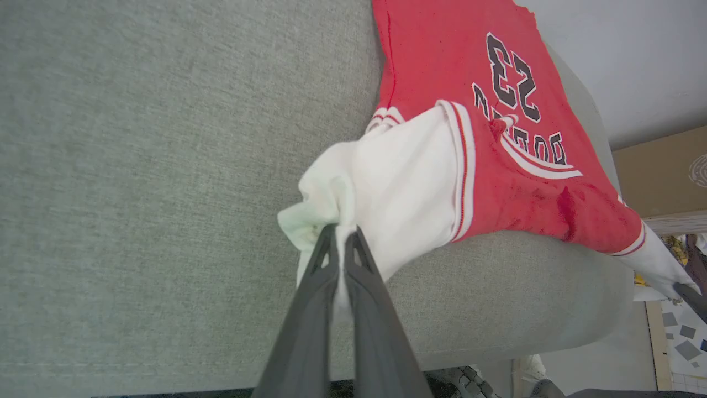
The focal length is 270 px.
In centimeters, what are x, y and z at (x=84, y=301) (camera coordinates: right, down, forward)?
(-10.2, 4.2, 10.0)

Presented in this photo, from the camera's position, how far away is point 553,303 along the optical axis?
28.2 centimetres

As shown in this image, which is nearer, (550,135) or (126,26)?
(126,26)

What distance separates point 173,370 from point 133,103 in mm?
114

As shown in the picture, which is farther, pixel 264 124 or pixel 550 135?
pixel 550 135

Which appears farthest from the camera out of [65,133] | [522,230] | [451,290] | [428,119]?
[522,230]

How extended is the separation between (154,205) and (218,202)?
0.025 metres

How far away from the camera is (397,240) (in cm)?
13.1

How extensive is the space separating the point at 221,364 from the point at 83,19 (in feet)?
0.525

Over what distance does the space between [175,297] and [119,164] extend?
0.061 meters

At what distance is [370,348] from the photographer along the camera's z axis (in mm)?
59

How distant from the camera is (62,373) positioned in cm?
9.1

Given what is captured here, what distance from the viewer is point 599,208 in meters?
0.276

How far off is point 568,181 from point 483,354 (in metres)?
0.192

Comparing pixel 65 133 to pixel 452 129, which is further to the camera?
pixel 452 129

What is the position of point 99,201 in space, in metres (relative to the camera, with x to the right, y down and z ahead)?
(-0.101, 0.003, 0.107)

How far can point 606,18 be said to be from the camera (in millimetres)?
557

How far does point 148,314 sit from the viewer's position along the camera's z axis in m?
0.110

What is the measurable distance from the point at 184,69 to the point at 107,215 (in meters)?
0.072

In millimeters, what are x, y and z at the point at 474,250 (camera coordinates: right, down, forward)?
(99, 46, 218)

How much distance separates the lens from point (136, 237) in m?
0.112

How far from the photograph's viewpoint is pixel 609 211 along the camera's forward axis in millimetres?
282

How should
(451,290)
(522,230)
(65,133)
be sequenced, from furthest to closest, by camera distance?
(522,230) > (451,290) > (65,133)
